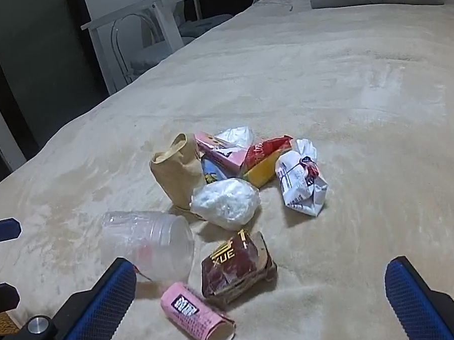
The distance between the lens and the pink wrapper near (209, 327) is 21 cm.
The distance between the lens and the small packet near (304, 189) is 26 cm.
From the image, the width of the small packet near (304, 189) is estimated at 4 cm.
